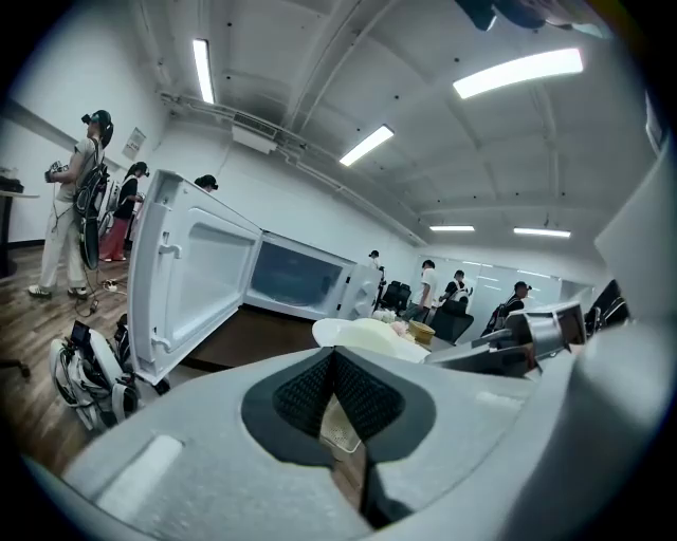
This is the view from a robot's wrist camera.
(1) Estimate how far from the lens the point at 348,180 is.
Solution: 371.4 cm
(2) Estimate the distance between the camera and the point at 264,368.
Solution: 7.2 cm
(3) Tell me which of the point at 279,240 and the point at 447,309 is more distant from the lens.
Solution: The point at 447,309
(4) How far away from the viewer does the point at 361,218 sit?
Solution: 439.8 cm
(5) How far into the scene is the point at 305,317, counting from the camera?
Solution: 53.0 cm
(6) please estimate depth for the point at 259,309
Solution: 49.3 cm
(7) What is the true 3D distance from the point at 264,368 to the point at 348,180?
Solution: 431.7 cm
